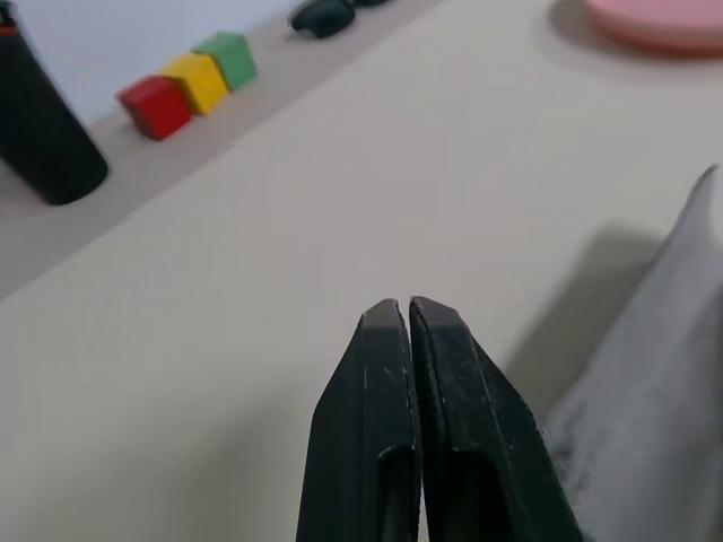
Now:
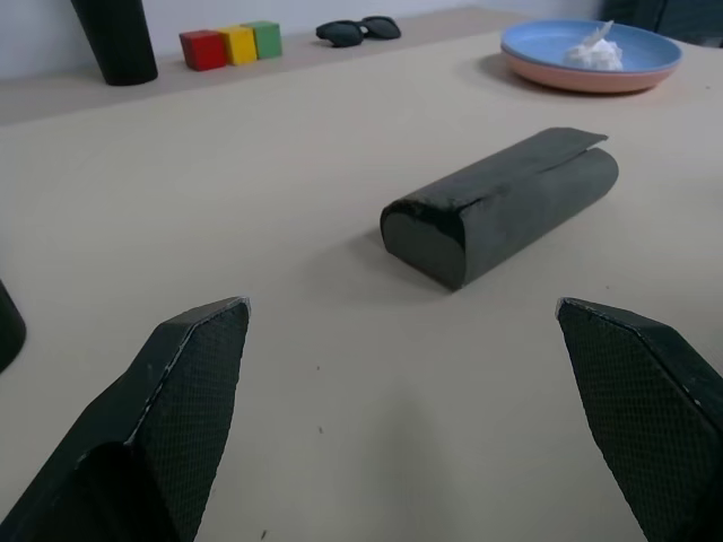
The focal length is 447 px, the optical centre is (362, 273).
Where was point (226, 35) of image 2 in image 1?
[181, 80]
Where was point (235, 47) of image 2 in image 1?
[197, 91]
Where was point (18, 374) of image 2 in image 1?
out of view
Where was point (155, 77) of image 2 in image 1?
[106, 175]
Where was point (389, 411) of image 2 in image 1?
out of view
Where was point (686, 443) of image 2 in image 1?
on the gripper
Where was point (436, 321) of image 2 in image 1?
out of view
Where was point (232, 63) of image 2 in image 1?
[198, 113]
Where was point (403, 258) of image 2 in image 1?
out of view
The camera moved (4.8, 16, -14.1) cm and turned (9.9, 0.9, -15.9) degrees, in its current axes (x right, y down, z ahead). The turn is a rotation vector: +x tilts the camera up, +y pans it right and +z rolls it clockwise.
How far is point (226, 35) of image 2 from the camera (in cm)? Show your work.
In image 1: (181, 80)
Lens distortion: small
Without the rotation = (181, 80) rotated by (-9.9, -0.9, 15.9) degrees = (231, 125)
Parallax in y = 125 - 35 = 90 px
Pixels from centre = 125 - 273 = -148 px
Depth = (focal length * move down - pixels from centre * move ahead) / parallax = (447 * 16 - (-148) * (-14.1)) / 90 = (7152 - 2086.8) / 90 = 5065.2 / 90 = 56.3 cm
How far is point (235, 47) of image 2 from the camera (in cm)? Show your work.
In image 1: (197, 91)
Lens distortion: small
Without the rotation = (197, 91) rotated by (-9.9, -0.9, 15.9) degrees = (242, 138)
Parallax in y = 138 - 47 = 91 px
Pixels from centre = 138 - 273 = -135 px
Depth = (focal length * move down - pixels from centre * move ahead) / parallax = (447 * 16 - (-135) * (-14.1)) / 91 = (7152 - 1903.5) / 91 = 5248.5 / 91 = 57.7 cm
